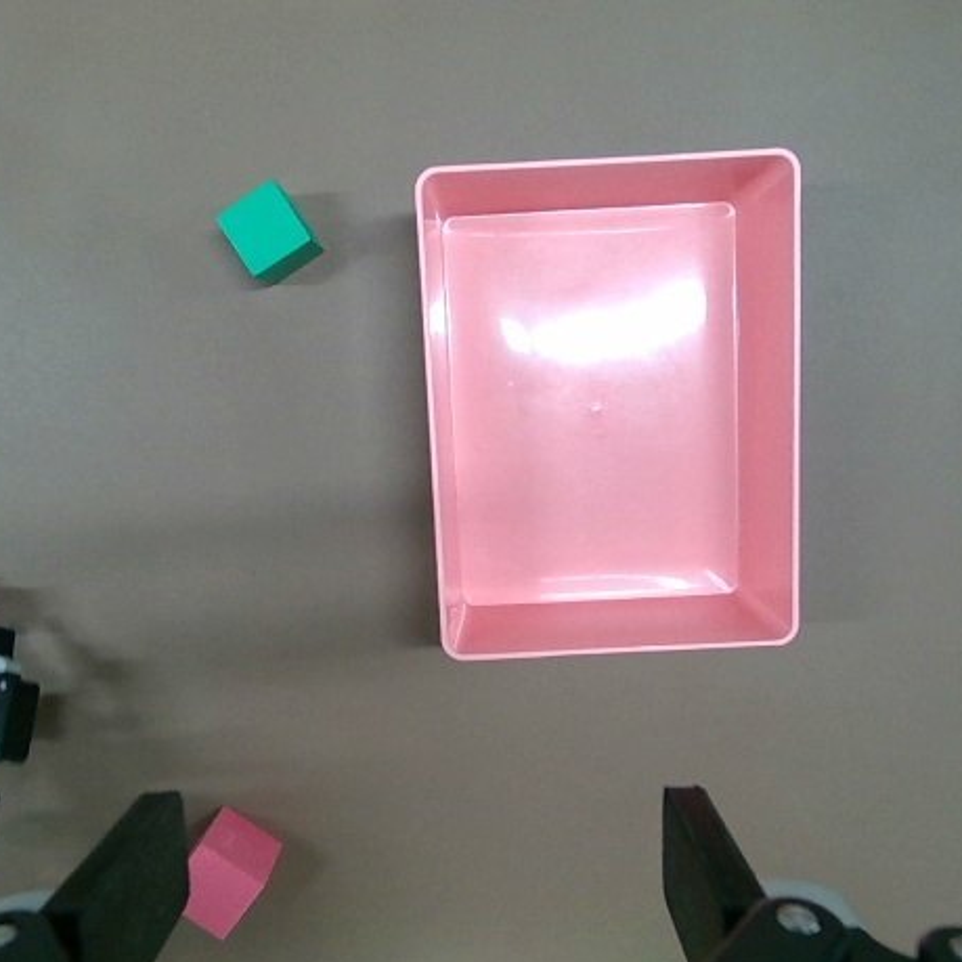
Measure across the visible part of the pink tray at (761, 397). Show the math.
Actual size: about 32.8 cm
Opposite edges: (606, 161), (631, 653)
Size in the image = sqrt((631 - 606)^2 + (653 - 161)^2) = 493 px
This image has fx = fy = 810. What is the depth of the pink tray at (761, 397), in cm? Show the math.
Distance = focal length * actual size / size in the image = 810 * 32.8 / 493 = 53.9 cm
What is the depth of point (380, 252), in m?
0.605
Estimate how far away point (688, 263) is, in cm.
60.3
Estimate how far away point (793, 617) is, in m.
0.553
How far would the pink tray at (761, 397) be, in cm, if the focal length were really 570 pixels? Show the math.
Distance = focal length * actual size / size in the image = 570 * 32.8 / 493 = 37.9 cm
